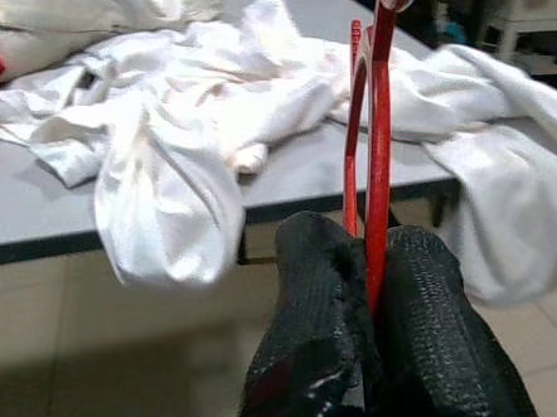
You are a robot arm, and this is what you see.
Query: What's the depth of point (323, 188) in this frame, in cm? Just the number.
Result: 35.3
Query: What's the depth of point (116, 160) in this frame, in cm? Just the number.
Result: 33.0
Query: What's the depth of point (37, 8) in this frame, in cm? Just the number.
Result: 46.7
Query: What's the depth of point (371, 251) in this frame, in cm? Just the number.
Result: 7.7
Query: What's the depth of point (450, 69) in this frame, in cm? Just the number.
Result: 39.2
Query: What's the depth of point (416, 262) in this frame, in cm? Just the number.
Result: 7.4
